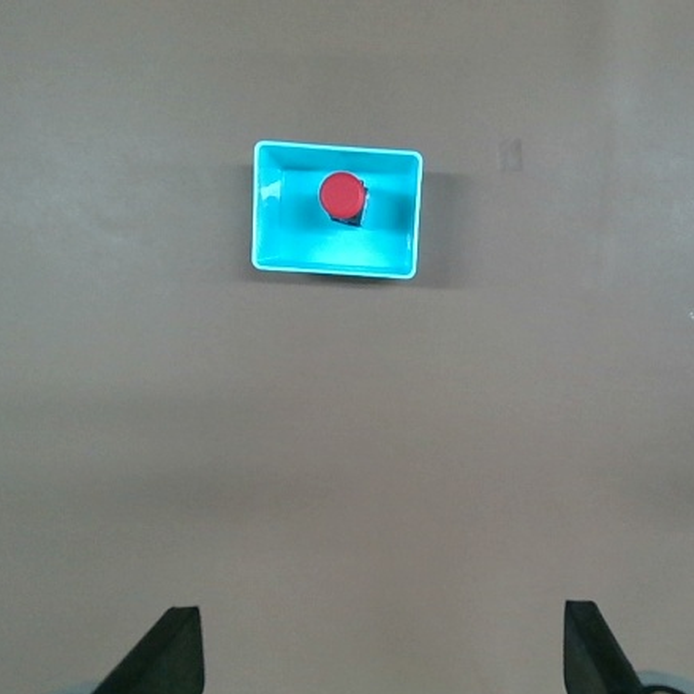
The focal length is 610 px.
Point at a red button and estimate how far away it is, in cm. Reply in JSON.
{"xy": [342, 193], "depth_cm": 51.4}
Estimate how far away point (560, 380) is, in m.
0.625
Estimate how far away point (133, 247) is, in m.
0.595
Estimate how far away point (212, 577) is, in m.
0.654
